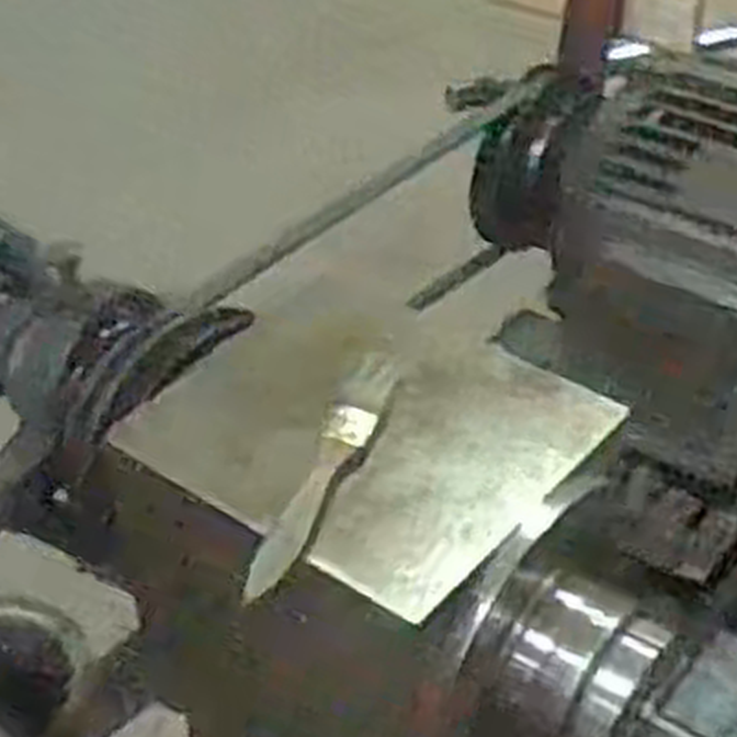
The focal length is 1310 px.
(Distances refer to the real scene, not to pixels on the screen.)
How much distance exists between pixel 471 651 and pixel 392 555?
0.162 feet

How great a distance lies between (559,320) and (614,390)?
2.35 inches

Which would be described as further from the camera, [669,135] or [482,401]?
[669,135]

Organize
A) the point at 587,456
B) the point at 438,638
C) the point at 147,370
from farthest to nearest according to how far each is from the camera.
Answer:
the point at 147,370, the point at 587,456, the point at 438,638

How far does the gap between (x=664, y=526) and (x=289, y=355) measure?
32.3 cm

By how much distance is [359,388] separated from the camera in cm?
58.7

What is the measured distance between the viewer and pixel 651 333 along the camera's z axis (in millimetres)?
799

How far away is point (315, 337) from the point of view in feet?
1.96

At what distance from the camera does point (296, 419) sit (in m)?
0.58

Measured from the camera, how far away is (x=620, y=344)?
80.5cm

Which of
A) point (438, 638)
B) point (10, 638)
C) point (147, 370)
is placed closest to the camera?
point (438, 638)

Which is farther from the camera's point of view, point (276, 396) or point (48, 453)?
point (48, 453)

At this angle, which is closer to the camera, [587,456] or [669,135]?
[587,456]

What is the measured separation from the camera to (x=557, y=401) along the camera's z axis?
58.6cm

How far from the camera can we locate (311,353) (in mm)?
592

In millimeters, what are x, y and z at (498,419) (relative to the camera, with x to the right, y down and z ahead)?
(57, 23, 577)

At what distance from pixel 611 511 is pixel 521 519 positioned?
0.924ft

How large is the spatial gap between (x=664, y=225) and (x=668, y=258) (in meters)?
0.02

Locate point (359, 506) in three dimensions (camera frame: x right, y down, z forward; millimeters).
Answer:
(-4, 57, 537)

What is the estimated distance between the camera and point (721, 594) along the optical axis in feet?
2.65

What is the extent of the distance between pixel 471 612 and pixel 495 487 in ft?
0.19

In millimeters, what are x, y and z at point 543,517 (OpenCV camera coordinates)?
(71, 61, 535)

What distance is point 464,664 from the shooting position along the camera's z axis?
51.6 centimetres
